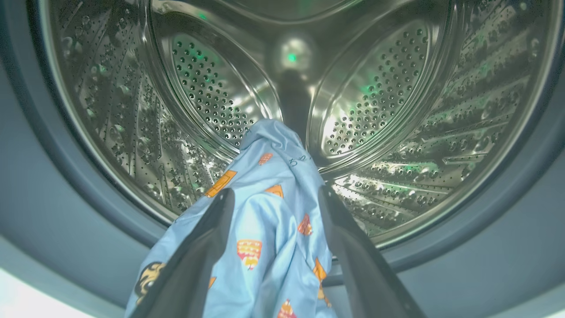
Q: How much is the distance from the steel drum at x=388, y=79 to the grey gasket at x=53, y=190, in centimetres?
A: approx. 43.7 cm
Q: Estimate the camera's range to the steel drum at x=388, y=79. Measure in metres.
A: approx. 0.368 m
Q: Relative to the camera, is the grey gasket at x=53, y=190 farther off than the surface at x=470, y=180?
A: no
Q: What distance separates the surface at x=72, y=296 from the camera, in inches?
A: approx. 4.7 in
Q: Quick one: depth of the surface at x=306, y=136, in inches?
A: approx. 17.0 in
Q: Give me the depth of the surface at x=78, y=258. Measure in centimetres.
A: approx. 13.1 cm
